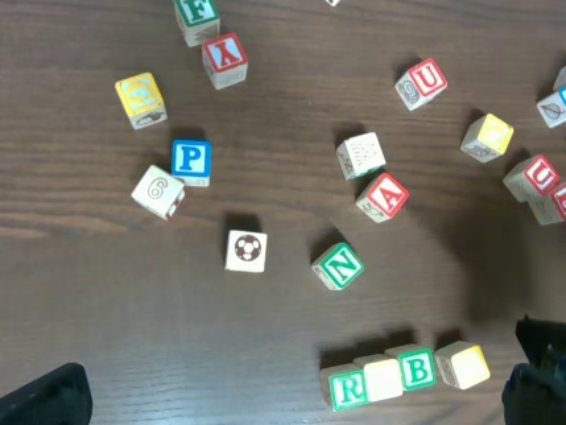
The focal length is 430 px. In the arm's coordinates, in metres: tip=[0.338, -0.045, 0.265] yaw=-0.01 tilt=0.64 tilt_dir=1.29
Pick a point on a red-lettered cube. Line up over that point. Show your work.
Red-lettered cube: pixel (532, 178)
Going straight down, the gripper lands at: (226, 328)
Offset right in the image ~ 0.275 m
Offset up in the image ~ 0.139 m
Image right, in the arm's axes = (cos(yaw), sin(yaw)) = (cos(-0.01), sin(-0.01)) = (1.000, -0.010)
Image up, in the arm's axes = (-sin(yaw), cos(yaw)) = (0.010, 1.000)
Move = offset right * image right + offset up * image up = 0.275 * (1.000, -0.010) + 0.139 * (0.010, 1.000) = (0.276, 0.136) m
Target = tip + move = (0.338, -0.045) + (0.276, 0.136) = (0.614, 0.091) m
Length of the move = sqrt(0.276**2 + 0.136**2) = 0.308 m
Already lined up (within 0.02 m)? 0.308 >= 0.02, so no
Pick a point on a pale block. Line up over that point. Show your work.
Pale block: pixel (465, 370)
Going straight down, the gripper lands at: (226, 328)
Offset right in the image ~ 0.197 m
Offset up in the image ~ -0.033 m
Image right, in the arm's axes = (cos(yaw), sin(yaw)) = (cos(-0.01), sin(-0.01)) = (1.000, -0.010)
Image up, in the arm's axes = (-sin(yaw), cos(yaw)) = (0.010, 1.000)
Move = offset right * image right + offset up * image up = 0.197 * (1.000, -0.010) + (-0.033) * (0.010, 1.000) = (0.197, -0.035) m
Target = tip + move = (0.338, -0.045) + (0.197, -0.035) = (0.535, -0.080) m
Length of the move = sqrt(0.197**2 + (-0.035)**2) = 0.200 m
Already lined up (within 0.02 m)? 0.200 >= 0.02, so no
